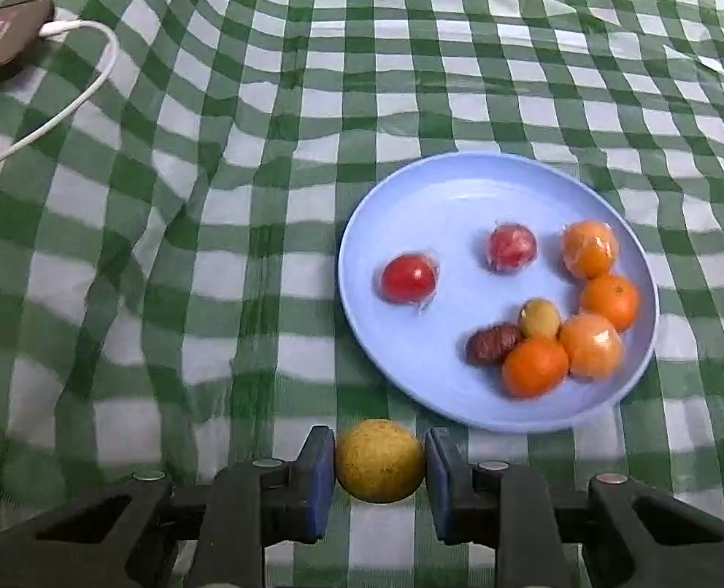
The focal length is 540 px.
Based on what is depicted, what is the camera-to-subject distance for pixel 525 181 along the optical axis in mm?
363

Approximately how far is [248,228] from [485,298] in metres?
0.16

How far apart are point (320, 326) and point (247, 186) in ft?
0.40

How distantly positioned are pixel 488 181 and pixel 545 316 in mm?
118

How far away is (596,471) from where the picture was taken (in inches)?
10.54

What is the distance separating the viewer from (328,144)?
39.8cm

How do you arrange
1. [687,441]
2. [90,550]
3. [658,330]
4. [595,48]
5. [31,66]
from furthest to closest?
1. [595,48]
2. [658,330]
3. [687,441]
4. [31,66]
5. [90,550]

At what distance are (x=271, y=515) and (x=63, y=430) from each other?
15.5 cm

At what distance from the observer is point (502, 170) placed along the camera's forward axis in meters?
0.36

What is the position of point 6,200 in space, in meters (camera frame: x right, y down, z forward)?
(-0.165, -0.044, 0.210)

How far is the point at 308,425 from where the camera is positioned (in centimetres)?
27.4

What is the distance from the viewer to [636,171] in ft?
1.28

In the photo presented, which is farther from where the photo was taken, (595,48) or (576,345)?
(595,48)

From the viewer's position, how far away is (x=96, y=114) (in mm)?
277

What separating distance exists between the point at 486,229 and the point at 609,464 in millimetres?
169

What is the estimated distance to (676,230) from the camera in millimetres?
357

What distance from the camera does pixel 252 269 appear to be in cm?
33.6

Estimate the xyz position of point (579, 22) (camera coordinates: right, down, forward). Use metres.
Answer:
(0.226, -0.288, 0.488)

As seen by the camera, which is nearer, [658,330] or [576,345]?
[576,345]

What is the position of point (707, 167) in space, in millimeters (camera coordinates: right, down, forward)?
(300, -113, 396)

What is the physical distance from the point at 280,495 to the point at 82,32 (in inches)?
12.53

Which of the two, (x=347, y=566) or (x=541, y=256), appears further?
(x=541, y=256)

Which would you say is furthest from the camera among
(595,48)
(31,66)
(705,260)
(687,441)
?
(595,48)
